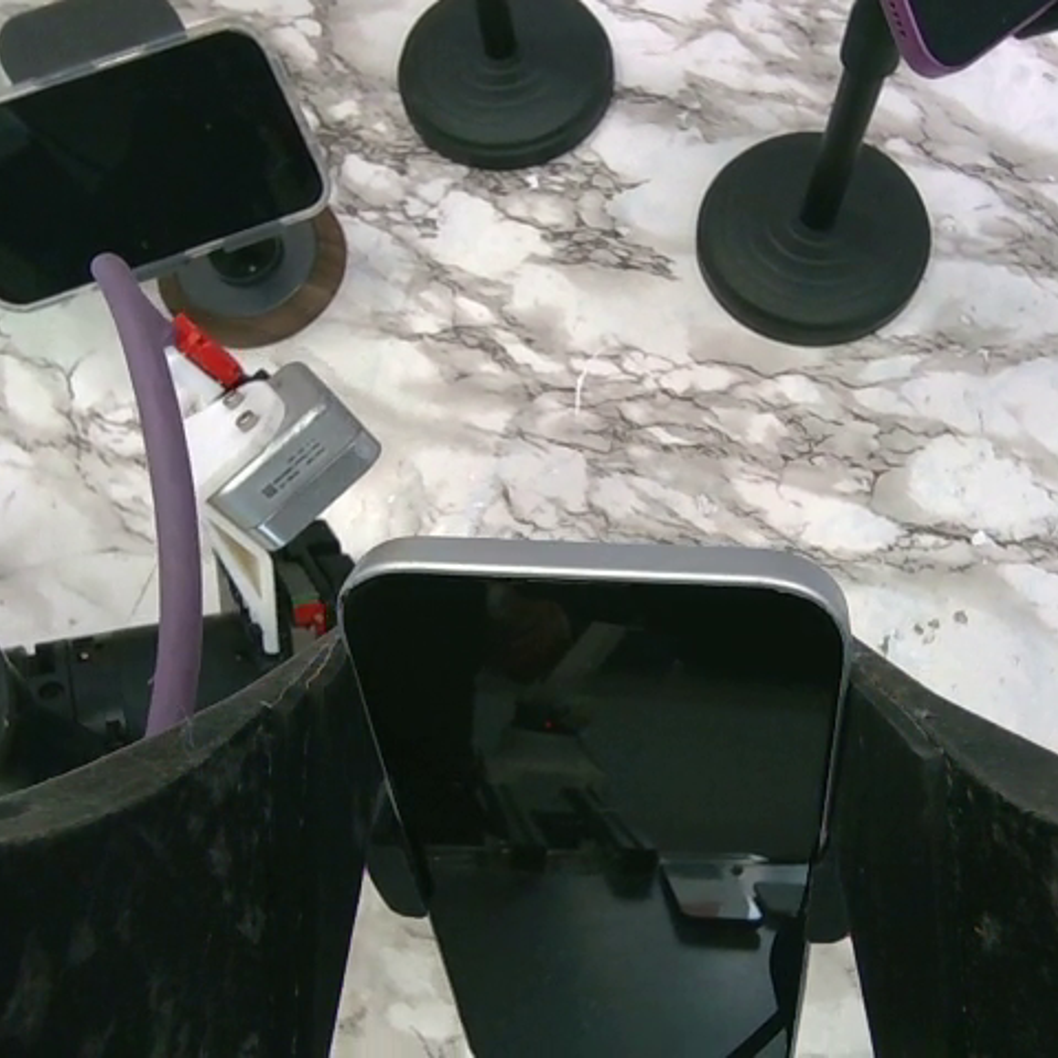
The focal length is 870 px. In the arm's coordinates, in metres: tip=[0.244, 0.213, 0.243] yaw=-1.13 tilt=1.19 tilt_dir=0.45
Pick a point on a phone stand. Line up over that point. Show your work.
Phone stand: pixel (505, 82)
Where the gripper would land: (598, 648)
Offset right in the image ≈ -0.060 m
Offset up in the image ≈ 0.326 m
Image right, in the arm's axes = (cos(yaw), sin(yaw)) = (cos(-1.13), sin(-1.13)) = (0.427, -0.904)
Image up, in the arm's axes = (-sin(yaw), cos(yaw)) = (0.904, 0.427)
Move = offset right * image right + offset up * image up = -0.060 * (0.427, -0.904) + 0.326 * (0.904, 0.427) = (0.269, 0.193) m
Goal = tip + move = (0.244, 0.213) + (0.269, 0.193) = (0.513, 0.406) m
Distance to move = sqrt(0.269^2 + 0.193^2) = 0.331 m
Lined up before moving (within 0.02 m)? 0.331 >= 0.02, so no
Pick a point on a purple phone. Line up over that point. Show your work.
Purple phone: pixel (942, 34)
Where the gripper would land: (598, 648)
Offset right in the image ≈ 0.082 m
Offset up in the image ≈ 0.149 m
Image right, in the arm's axes = (cos(yaw), sin(yaw)) = (cos(-1.13), sin(-1.13)) = (0.427, -0.904)
Image up, in the arm's axes = (-sin(yaw), cos(yaw)) = (0.904, 0.427)
Move = offset right * image right + offset up * image up = 0.082 * (0.427, -0.904) + 0.149 * (0.904, 0.427) = (0.170, -0.011) m
Goal = tip + move = (0.244, 0.213) + (0.170, -0.011) = (0.414, 0.202) m
Distance to move = sqrt(0.170^2 + (-0.011)^2) = 0.170 m
Lined up before moving (within 0.02 m)? 0.170 >= 0.02, so no
